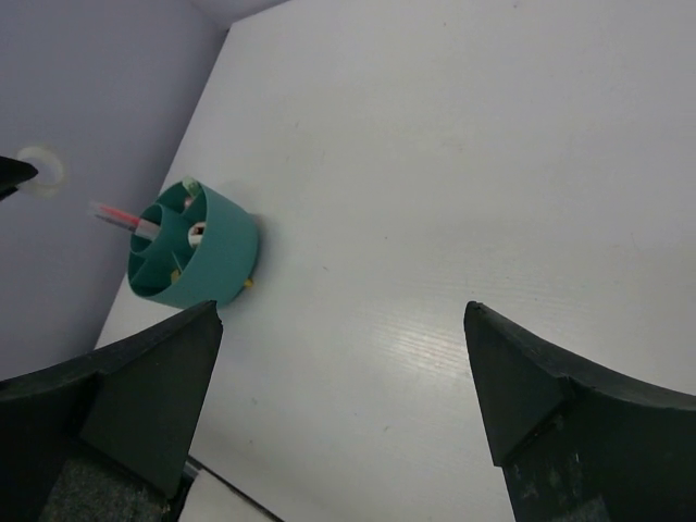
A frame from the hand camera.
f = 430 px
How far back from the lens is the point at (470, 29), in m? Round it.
That's 0.47 meters.
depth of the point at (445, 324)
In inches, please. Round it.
The camera is 14 inches from the point at (445, 324).
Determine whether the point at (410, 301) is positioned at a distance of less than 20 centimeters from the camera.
no
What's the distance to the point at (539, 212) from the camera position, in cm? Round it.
35 centimeters from the camera.
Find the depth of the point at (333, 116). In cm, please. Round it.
The depth is 55 centimeters.
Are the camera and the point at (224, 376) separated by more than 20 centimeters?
yes
